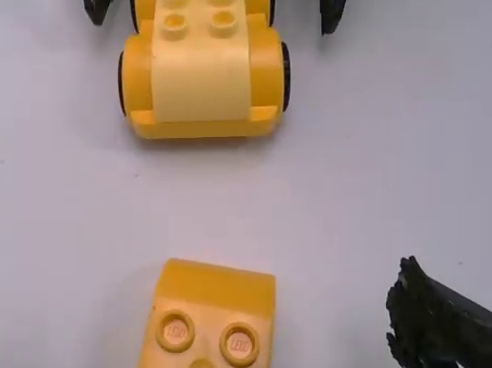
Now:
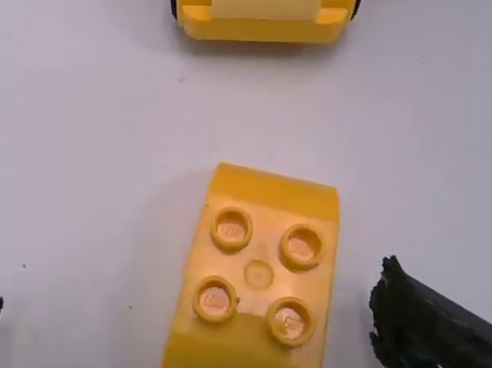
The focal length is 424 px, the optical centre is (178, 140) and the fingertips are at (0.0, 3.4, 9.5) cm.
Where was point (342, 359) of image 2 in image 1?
out of view
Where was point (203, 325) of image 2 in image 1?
out of view
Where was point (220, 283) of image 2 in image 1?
out of view
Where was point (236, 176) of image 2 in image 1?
[181, 273]
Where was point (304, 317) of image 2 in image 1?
out of view
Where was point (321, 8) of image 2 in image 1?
[252, 106]
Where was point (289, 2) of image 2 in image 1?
[222, 105]
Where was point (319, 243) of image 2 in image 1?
[255, 339]
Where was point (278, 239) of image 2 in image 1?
[218, 337]
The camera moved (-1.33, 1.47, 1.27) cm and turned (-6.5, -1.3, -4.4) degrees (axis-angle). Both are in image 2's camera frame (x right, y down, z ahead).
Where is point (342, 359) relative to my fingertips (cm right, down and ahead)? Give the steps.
Same point in image 1: out of view, so can't triangulate
Estimated depth ≈ 10.3 cm
Right of the camera = (x − centre x) × depth / focal length = (342 − 178) × 10.3 / 424 = 4.0 cm
Down from the camera = (y − centre y) × depth / focal length = (359 − 140) × 10.3 / 424 = 5.3 cm
Offset = (right, down, depth) − fingertips = (4.0, 5.3, 10.3) − (0.0, 3.4, 9.5) = (4.0, 1.9, 0.8) cm
If I closed now, would that point be between the fingertips? no
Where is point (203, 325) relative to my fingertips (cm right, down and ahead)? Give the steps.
Same point in image 1: out of view, so can't triangulate
Estimated depth ≈ 8.8 cm
Right of the camera = (x − centre x) × depth / focal length = (203 − 178) × 8.8 / 424 = 0.5 cm
Down from the camera = (y − centre y) × depth / focal length = (325 − 140) × 8.8 / 424 = 3.8 cm
Offset = (right, down, depth) − fingertips = (0.5, 3.8, 8.8) − (0.0, 3.4, 9.5) = (0.5, 0.4, -0.7) cm
If I closed now, would that point be between the fingertips? yes
